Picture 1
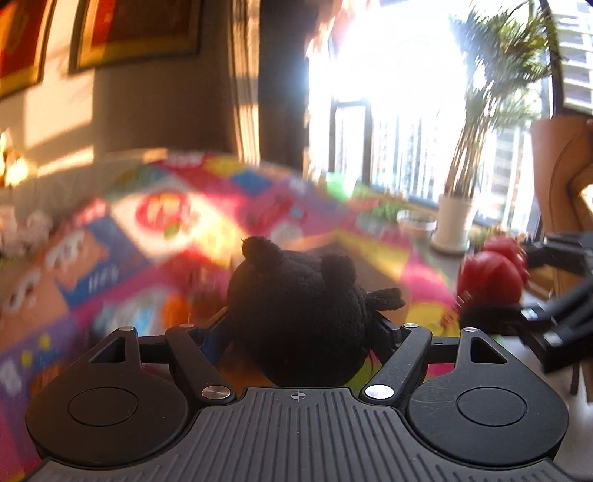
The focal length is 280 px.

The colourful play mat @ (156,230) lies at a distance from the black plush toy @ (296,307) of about 51.3 cm.
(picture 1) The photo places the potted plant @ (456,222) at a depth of 172.1 cm.
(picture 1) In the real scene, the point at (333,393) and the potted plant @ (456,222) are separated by 200.8 cm, point to point.
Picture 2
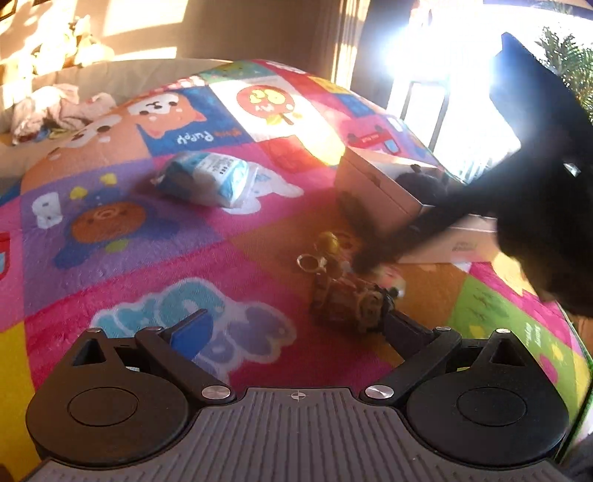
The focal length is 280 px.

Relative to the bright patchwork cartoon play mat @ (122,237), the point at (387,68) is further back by 89.4 cm.
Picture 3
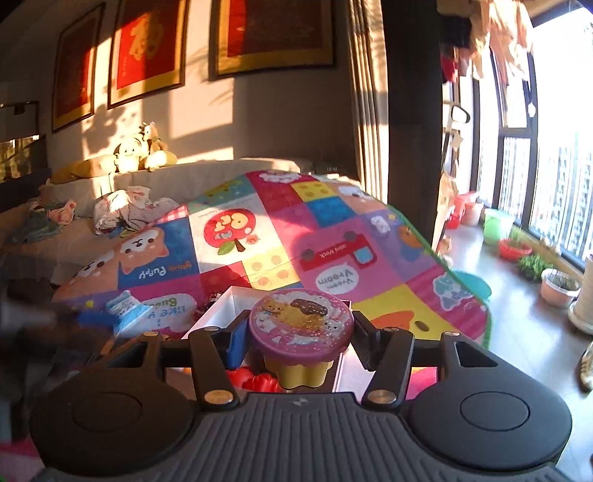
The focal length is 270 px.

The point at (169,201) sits 124.6 cm from the camera.
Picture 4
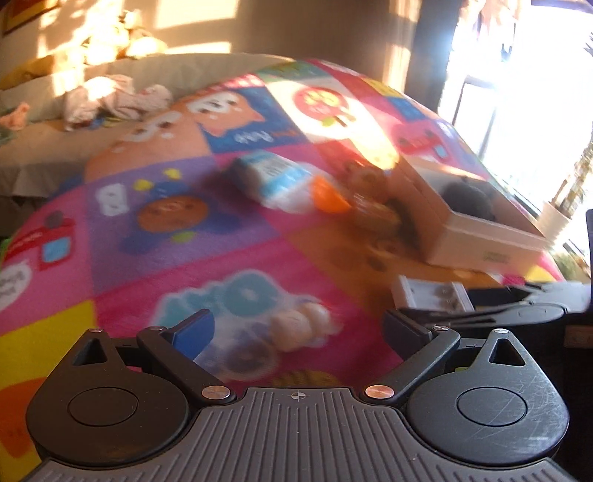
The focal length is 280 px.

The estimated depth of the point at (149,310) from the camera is 18.3 cm.
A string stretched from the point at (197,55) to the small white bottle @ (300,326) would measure 132.1 cm.
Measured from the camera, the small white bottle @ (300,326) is 17.6 cm away.
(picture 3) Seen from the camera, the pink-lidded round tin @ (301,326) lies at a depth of 11.5 cm.
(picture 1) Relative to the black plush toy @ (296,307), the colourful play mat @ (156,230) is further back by 41.7 cm.
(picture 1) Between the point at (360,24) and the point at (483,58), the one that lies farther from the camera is the point at (360,24).
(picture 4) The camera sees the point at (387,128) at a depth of 57.8 cm.
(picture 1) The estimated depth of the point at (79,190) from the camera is 93.8 cm.
